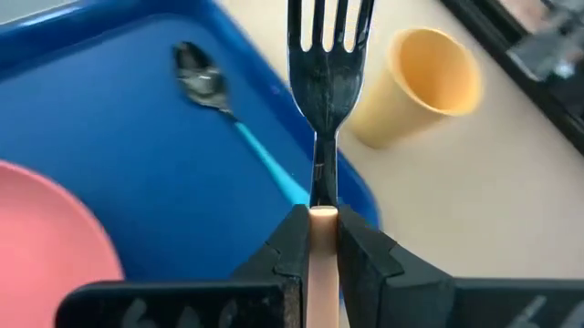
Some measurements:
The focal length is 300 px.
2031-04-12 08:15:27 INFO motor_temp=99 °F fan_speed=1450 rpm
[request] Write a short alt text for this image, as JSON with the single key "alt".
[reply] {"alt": "A robot-style gripper holding a fork in front of a blue tray, a spoon and a yellow cup"}
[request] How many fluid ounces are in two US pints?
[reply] Two US pints are 32 US fluid ounces.
[request] Report the point-to-point distance between the slim silver-tined fork at 325,67 and the spot at pixel 106,189.
[reply] Approx. 23.4cm.
[request] Please tell me the depth of the slim silver-tined fork at 325,67 as seen from the camera.
[reply] Approx. 10.2cm.
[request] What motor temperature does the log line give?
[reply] 99 °F
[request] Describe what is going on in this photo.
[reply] A dark gripper is holding a fork upright by its pale handle, above a light-coloured surface. Behind it, out of focus, a spoon with a bright blue handle lies on a blue tray, with part of a round pink item at the left. A yellow cup and some dark equipment are off to the right.
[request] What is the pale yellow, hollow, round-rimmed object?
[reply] A cup
[request] Between the spot at pixel 543,268 and the blue-handled spoon at 207,87, what's the distance?
[reply] Approx. 42.3cm.
